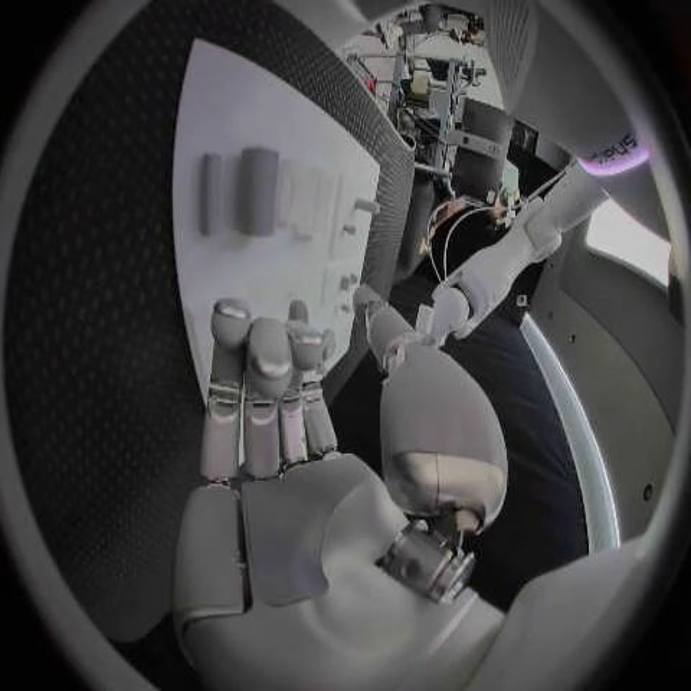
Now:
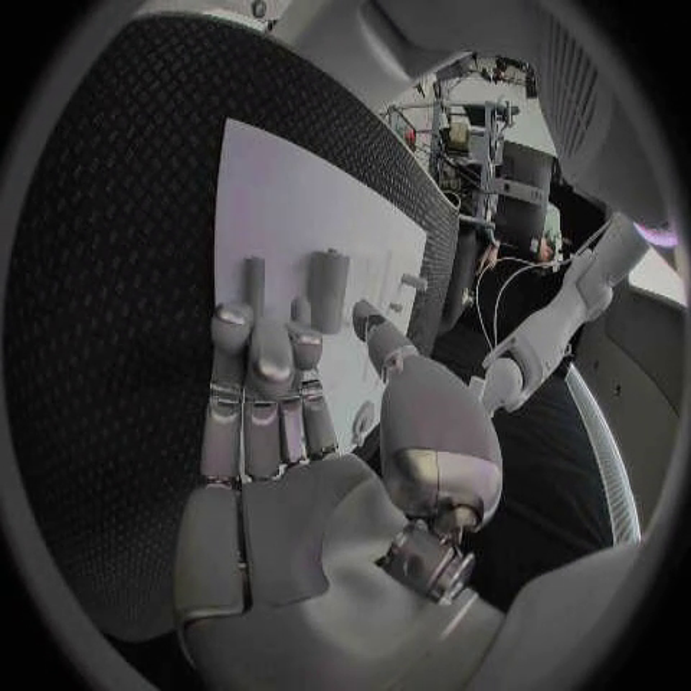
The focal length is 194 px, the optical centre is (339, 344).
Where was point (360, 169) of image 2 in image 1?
[314, 92]
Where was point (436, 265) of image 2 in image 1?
[392, 203]
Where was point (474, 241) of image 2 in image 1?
[432, 190]
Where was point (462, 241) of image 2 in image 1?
[420, 189]
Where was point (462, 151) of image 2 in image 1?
[423, 103]
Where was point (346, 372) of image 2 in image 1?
[303, 290]
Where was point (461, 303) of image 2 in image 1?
[418, 252]
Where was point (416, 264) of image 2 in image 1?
[370, 192]
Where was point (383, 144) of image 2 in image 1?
[336, 74]
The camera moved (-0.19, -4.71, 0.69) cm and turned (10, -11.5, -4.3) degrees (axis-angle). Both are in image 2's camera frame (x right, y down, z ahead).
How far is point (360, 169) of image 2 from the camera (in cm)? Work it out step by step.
Match in image 1: (314, 92)
Lens distortion: too large to triangulate
Estimated depth ≈ 18.0 cm
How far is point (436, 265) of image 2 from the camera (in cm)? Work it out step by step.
Match in image 1: (392, 203)
Lens distortion: too large to triangulate
Estimated depth ≈ 47.9 cm
